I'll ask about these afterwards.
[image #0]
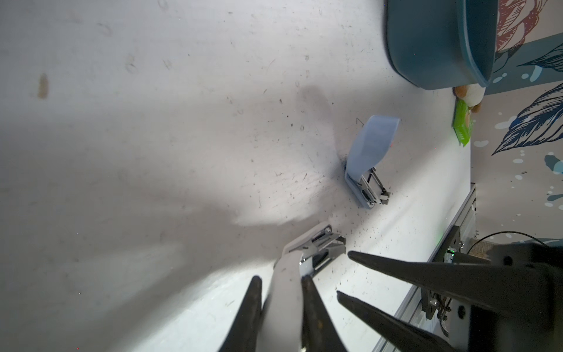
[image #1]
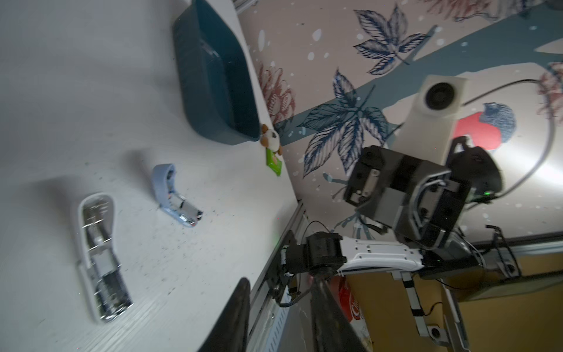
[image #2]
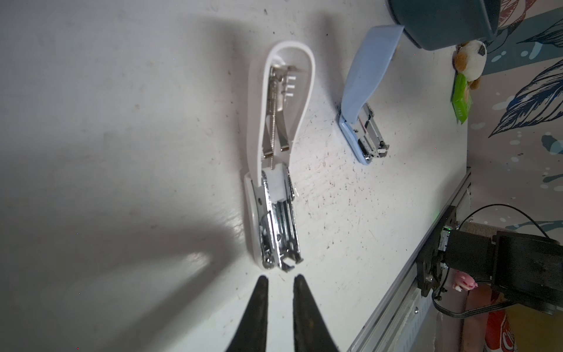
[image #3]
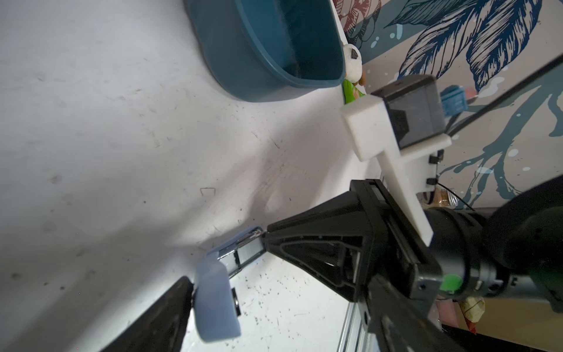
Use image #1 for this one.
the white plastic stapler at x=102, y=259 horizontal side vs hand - left
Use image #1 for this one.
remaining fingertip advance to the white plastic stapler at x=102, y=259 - 2.5 in
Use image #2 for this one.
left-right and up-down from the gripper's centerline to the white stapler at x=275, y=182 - 0.1 in to the left / 1.4 in up
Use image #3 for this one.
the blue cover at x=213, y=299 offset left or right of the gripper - 1.2 in to the left
